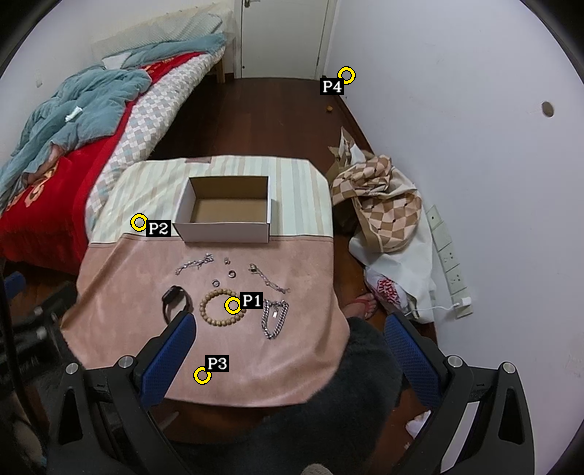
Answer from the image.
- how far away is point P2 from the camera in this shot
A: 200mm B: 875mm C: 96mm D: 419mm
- D: 419mm
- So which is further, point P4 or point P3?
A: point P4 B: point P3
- A: point P4
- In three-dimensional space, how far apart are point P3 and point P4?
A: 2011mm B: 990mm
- A: 2011mm
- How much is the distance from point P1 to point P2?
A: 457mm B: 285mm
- B: 285mm
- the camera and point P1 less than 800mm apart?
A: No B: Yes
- B: Yes
